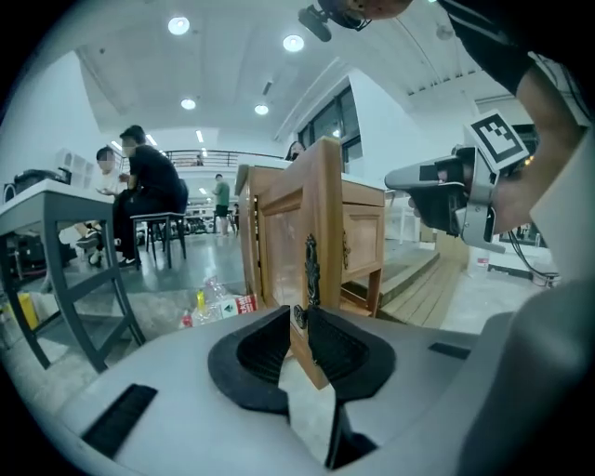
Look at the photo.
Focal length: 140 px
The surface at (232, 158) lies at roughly 5.24 m from the camera.
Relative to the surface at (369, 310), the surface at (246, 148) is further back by 4.77 m.
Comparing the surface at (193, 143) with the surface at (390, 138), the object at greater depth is the surface at (193, 143).
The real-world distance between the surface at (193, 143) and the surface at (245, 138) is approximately 2.25 m.
